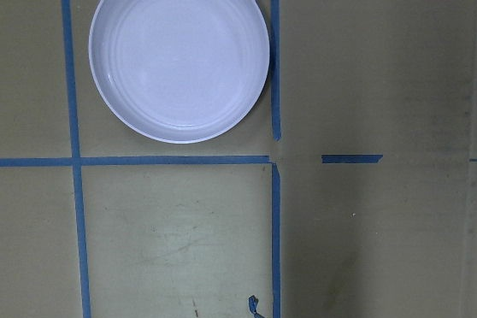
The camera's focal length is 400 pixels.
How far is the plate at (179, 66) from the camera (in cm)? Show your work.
True size ≈ 19.6 cm
Edge pixels: (91, 71), (267, 71)
Size in the image = 267 - 91 = 176 px
Depth = focal length * true size / size in the image = 400 * 19.6 / 176 = 44.5 cm
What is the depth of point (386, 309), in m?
0.51
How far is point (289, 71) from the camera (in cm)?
46.6
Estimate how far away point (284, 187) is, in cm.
48.6
